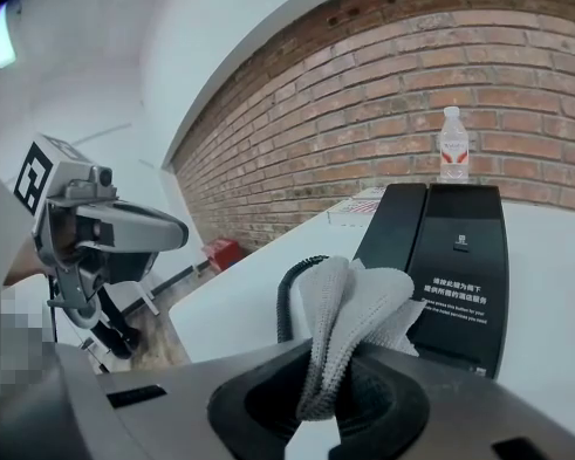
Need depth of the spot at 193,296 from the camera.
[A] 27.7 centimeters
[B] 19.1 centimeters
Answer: [A]
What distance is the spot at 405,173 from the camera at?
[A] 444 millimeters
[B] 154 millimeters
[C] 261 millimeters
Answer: [A]
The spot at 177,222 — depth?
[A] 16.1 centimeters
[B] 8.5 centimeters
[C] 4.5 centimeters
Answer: [A]
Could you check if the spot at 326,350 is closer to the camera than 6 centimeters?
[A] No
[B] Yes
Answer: [A]
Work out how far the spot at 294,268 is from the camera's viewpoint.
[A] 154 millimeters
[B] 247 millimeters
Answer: [B]
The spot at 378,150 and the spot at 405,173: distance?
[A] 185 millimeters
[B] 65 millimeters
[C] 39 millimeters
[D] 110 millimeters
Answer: [D]
